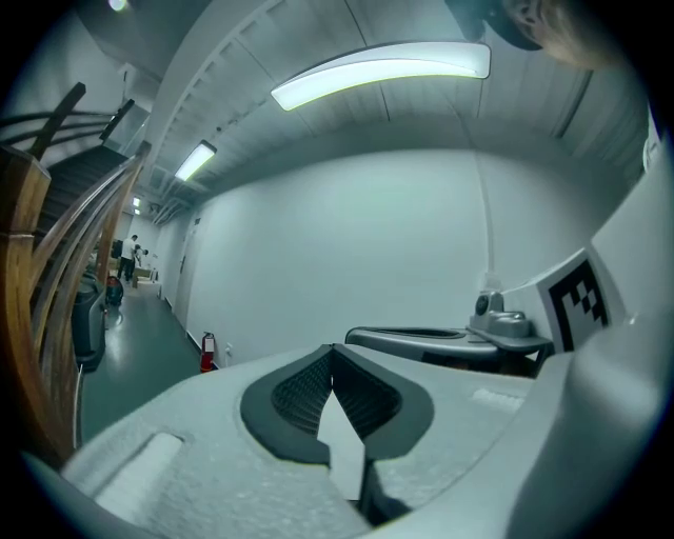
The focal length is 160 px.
[request] How far into the scene is point (207, 222), counting from the camera (centimetres)? Round it. Say it as you would aloud.
[reply] one hundred ninety-four centimetres
[request] Along the viewing direction, how far away is point (282, 308) (centimetres)? Round it. Say it as you would aloud.
[reply] one hundred six centimetres
[request] Who's closer to the camera, point (401, 280) or point (310, 219)?
[reply] point (401, 280)
[request] i need the depth for point (353, 321)
I need it in centimetres. Round it. Say it as you would aloud.
[reply] eighty-five centimetres
